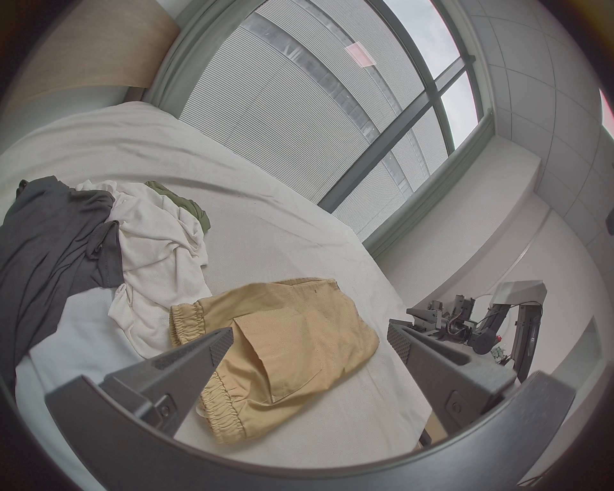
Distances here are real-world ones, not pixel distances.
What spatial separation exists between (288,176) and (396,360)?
131.0cm

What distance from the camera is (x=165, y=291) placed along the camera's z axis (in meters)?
0.161

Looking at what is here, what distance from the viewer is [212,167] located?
1.743ft

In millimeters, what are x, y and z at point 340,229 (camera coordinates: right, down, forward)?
(273, -131, 1283)

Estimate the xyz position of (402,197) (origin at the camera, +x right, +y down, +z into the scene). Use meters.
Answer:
(1.065, -0.536, 1.632)

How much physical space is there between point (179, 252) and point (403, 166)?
1807mm

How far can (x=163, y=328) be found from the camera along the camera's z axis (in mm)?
141

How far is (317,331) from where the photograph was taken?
0.311 metres

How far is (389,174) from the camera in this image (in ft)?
4.592

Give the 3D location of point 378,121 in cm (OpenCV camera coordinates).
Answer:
(62.4, -106.6, 114.2)

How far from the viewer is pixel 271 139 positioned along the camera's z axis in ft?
3.350

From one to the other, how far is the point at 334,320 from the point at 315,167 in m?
1.222

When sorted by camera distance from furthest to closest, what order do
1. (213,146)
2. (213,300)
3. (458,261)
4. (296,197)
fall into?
(458,261) > (296,197) > (213,146) > (213,300)

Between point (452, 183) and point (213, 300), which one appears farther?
point (452, 183)

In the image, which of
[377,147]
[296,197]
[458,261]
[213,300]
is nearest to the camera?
[213,300]

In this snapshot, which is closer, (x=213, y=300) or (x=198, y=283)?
(x=213, y=300)

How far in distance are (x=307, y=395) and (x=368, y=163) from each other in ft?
5.004

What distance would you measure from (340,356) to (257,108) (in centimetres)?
130.1

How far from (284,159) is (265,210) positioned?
77.6cm

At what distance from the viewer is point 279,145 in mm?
1072

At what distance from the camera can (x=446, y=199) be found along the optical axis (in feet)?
5.419

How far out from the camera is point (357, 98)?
97.4cm

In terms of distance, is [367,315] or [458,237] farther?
[458,237]
